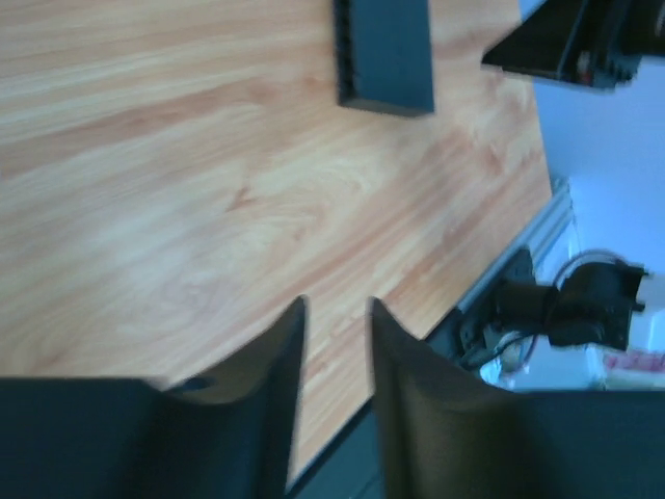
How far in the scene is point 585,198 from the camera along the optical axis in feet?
2.228

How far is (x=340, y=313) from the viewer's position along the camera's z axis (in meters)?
0.332

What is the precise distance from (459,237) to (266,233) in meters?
0.252

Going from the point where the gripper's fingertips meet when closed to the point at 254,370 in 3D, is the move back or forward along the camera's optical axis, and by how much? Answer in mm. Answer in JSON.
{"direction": "back", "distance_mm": 68}

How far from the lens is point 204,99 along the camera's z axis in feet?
0.823

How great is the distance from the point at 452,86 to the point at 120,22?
332 mm

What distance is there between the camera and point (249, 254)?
0.902ft

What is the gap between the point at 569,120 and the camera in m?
0.630

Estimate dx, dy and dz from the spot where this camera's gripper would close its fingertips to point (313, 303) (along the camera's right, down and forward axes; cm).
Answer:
(-1.9, 1.8, 16.3)

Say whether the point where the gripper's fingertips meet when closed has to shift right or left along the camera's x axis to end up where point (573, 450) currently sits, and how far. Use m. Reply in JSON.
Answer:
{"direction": "right", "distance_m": 0.019}

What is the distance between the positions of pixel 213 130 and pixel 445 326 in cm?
30.2

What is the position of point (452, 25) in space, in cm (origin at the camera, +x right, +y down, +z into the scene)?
(12.3, -24.7, 43.7)

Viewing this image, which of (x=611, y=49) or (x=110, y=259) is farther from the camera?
(x=611, y=49)

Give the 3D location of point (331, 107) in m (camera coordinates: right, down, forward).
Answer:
(-0.006, -0.115, 0.322)

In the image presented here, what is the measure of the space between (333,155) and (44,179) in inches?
7.62

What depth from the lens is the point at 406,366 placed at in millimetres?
85

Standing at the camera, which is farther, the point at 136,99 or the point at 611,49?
the point at 611,49

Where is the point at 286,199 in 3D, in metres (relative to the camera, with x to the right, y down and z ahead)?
(-0.038, -0.039, 0.294)

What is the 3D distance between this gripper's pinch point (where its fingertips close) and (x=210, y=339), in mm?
139

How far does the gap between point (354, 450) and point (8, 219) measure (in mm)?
291

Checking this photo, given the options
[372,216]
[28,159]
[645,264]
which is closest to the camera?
[28,159]

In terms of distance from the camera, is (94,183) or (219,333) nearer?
(94,183)

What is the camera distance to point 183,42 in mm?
241

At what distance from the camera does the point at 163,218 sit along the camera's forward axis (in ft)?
0.774

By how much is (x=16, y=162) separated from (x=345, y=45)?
23.5 centimetres

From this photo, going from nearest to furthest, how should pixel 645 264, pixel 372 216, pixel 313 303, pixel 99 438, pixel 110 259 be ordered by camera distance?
pixel 99 438 < pixel 110 259 < pixel 313 303 < pixel 372 216 < pixel 645 264

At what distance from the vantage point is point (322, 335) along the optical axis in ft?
1.049
